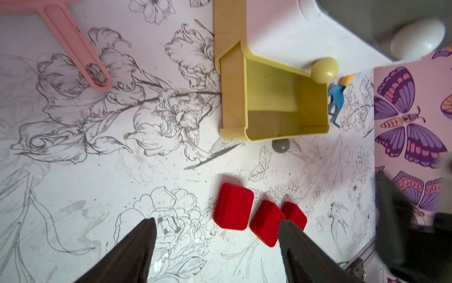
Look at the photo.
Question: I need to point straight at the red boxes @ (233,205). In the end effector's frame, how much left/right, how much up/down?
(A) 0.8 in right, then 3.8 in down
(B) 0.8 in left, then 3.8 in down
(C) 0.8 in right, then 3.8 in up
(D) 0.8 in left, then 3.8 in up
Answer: A

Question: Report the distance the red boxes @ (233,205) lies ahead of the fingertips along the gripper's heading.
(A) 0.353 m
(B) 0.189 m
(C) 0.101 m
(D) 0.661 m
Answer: C

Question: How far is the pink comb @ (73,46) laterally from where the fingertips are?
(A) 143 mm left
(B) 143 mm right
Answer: A

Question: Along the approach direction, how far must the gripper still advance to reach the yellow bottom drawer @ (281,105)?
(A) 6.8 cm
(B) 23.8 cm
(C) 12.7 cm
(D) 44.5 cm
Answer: B

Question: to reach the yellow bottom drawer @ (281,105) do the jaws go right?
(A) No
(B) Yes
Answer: B

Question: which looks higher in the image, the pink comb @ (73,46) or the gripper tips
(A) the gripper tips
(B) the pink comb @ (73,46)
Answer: B

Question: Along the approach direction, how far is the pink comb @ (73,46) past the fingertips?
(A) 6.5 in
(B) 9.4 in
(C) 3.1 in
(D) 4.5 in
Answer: D

